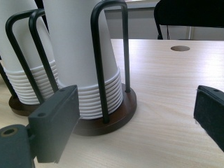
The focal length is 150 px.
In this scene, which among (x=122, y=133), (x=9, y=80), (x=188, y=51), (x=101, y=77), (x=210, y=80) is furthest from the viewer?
(x=188, y=51)

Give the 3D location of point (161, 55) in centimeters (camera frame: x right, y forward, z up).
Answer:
(12.0, 36.1, 6.9)

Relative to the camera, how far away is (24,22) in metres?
0.18

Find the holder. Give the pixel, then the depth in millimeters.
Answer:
[115, 115], 180 millimeters

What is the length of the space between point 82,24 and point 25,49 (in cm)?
9.6

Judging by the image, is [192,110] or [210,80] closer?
[192,110]

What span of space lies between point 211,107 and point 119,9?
1650mm

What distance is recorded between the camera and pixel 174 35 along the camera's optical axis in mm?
1418

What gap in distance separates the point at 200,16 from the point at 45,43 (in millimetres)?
872

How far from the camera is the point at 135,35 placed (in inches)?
62.55

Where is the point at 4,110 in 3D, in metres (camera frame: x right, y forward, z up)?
(-0.162, 0.242, -0.041)

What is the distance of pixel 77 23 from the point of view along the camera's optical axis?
136 mm

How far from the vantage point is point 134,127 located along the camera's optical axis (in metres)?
0.18

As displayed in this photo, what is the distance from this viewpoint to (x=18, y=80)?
0.21 metres

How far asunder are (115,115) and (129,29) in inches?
61.00

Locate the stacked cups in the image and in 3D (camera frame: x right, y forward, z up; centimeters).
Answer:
(77,52), at (-3.2, 14.6, 2.9)

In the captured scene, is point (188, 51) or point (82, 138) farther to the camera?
point (188, 51)

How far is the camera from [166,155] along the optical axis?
0.458 feet

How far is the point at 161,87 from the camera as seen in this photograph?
0.24 metres
